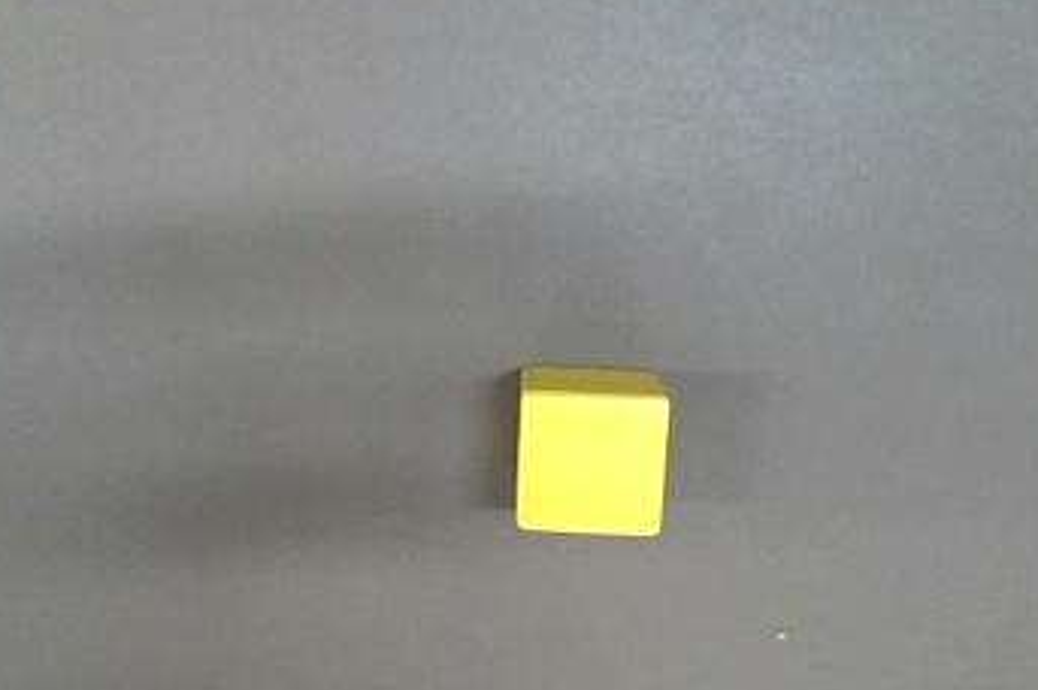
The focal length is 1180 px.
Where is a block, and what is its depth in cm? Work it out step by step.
Pixel: (591, 452)
Opposite edges: (593, 367), (593, 534)
Apparent span = 534 − 367 = 167 px
Physical span ≈ 5.9 cm
Depth = focal length × physical span ÷ apparent span = 1180 × 5.9 ÷ 167 = 41.7 cm
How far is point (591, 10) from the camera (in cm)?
41.2
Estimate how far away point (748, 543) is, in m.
0.450
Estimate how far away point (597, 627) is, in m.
0.460
